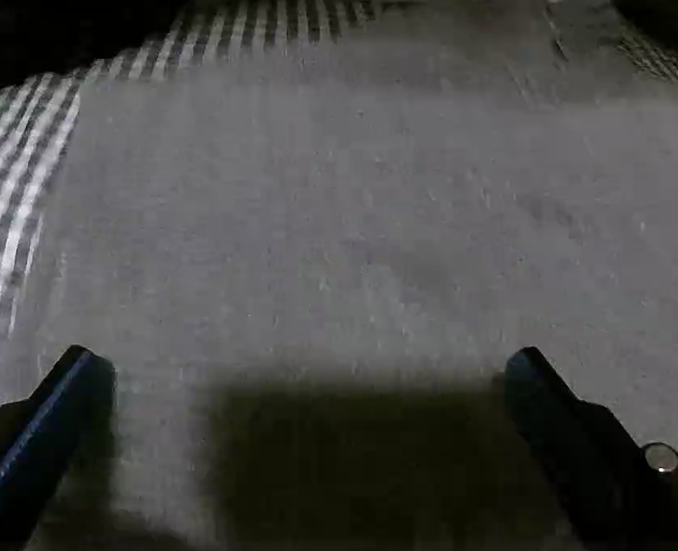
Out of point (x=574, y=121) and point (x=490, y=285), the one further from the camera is point (x=574, y=121).
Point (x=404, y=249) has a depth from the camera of 188 mm.
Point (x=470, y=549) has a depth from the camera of 125 mm.
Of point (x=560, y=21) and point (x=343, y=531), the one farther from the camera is point (x=560, y=21).
